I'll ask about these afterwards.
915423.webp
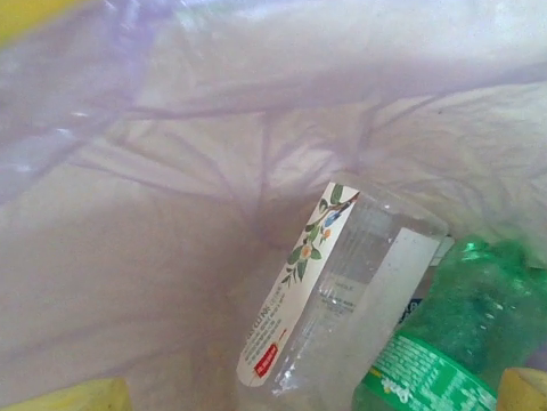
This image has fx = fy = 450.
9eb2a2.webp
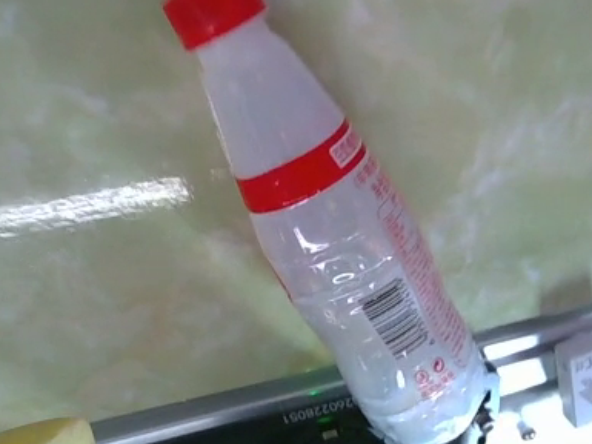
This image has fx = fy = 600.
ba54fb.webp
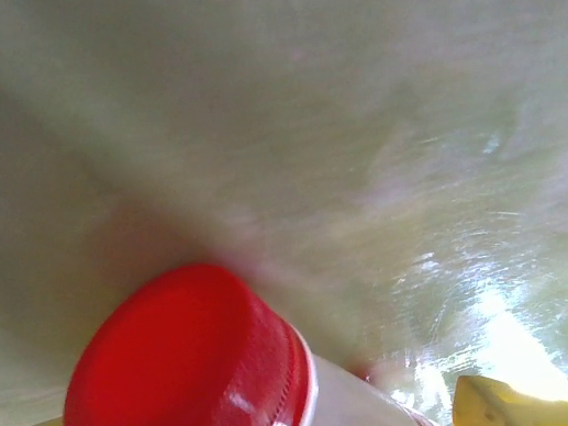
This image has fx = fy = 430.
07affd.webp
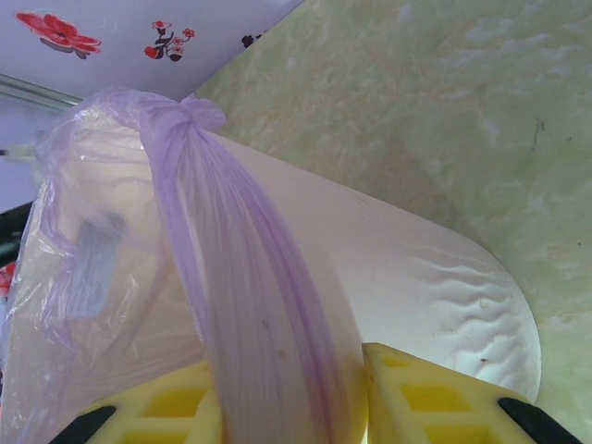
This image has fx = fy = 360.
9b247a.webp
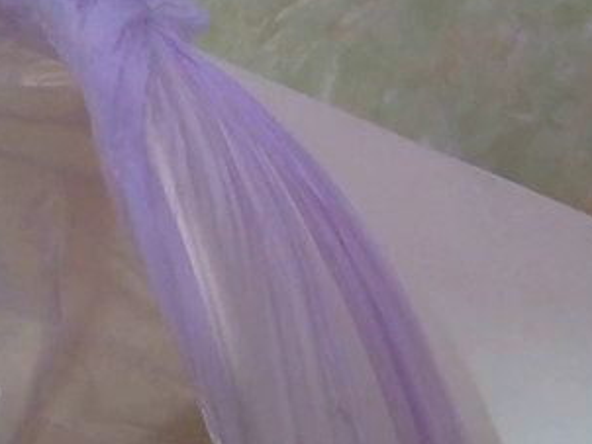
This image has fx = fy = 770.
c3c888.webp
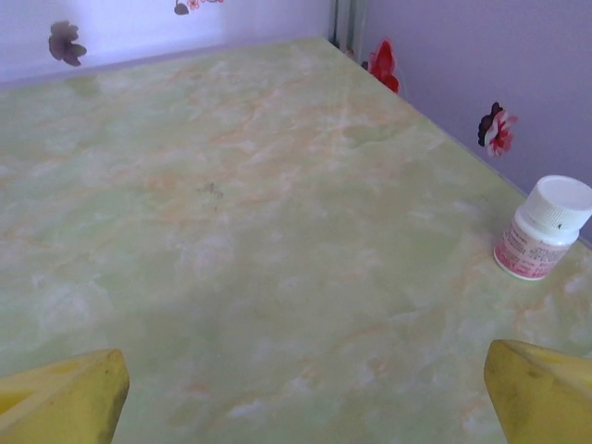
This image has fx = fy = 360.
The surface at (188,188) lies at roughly 9.6 inches from the camera.
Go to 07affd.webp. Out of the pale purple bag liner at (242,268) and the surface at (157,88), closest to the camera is the pale purple bag liner at (242,268).
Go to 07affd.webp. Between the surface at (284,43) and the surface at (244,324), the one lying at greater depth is the surface at (284,43).
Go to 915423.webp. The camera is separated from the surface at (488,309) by 8.1 inches.
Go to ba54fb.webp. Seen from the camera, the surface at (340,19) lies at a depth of 1.9 inches.
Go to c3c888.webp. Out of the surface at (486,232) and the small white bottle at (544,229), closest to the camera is the small white bottle at (544,229).
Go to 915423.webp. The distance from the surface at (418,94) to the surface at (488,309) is 4.4 inches.
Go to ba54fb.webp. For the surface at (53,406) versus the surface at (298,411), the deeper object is the surface at (53,406).
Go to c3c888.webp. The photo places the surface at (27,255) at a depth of 8.1 inches.
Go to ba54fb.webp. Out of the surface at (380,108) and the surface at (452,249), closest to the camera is the surface at (380,108).
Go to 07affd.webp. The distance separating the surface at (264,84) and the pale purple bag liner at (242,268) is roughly 21.3 inches.
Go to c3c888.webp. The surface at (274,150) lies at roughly 10.7 inches from the camera.
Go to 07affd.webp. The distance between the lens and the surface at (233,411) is 2.9 inches.
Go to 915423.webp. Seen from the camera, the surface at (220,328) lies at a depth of 12.8 inches.
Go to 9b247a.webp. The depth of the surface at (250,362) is 3.1 inches.
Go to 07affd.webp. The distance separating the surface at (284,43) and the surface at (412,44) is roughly 9.1 inches.
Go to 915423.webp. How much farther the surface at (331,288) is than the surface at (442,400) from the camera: 2.0 inches.
